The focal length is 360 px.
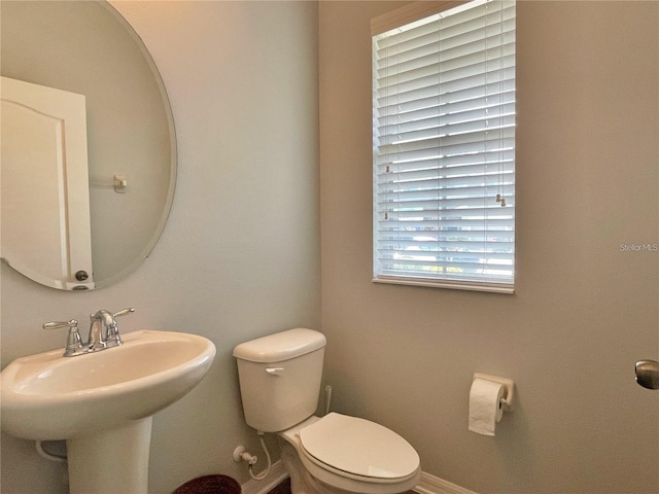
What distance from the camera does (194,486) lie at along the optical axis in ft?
4.52

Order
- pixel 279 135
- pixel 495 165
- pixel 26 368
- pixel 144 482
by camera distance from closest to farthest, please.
1. pixel 26 368
2. pixel 144 482
3. pixel 495 165
4. pixel 279 135

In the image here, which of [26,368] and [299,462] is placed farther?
[299,462]

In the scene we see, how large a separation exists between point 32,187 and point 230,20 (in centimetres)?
100

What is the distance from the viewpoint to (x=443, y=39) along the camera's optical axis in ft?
5.11

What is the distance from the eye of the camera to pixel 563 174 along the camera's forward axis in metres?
1.29

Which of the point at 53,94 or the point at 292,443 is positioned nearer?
the point at 53,94

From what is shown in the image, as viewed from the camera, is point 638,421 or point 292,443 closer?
point 638,421

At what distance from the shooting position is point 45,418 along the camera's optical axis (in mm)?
751

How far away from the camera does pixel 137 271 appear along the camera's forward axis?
1231mm

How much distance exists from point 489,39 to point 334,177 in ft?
2.96

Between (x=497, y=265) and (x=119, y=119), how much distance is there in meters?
1.49

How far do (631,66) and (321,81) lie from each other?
1.31 meters

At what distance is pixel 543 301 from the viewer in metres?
1.34

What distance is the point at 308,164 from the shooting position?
1.90 metres

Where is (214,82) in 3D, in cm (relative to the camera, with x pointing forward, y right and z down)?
(144, -46, -66)

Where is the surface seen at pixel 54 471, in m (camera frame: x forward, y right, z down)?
(1.05, -0.80, 0.66)

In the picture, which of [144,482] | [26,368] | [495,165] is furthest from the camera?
[495,165]

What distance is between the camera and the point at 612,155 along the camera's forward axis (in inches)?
47.5

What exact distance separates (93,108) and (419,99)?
1286 millimetres

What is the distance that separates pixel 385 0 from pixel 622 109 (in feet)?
3.63

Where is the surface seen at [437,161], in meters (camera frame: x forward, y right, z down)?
(1.61, 0.48, -0.38)

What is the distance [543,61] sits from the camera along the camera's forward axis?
51.6 inches
